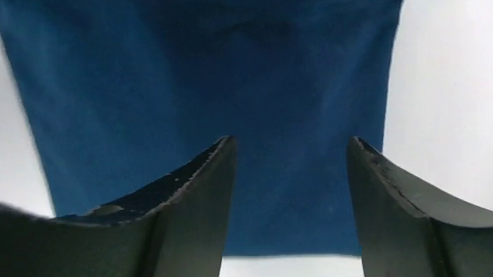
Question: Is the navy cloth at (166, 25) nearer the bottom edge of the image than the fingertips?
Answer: no

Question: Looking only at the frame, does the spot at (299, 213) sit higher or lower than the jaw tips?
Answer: lower

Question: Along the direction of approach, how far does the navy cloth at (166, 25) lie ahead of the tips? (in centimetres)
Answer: 6.1 centimetres

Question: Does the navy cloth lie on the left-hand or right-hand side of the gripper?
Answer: left

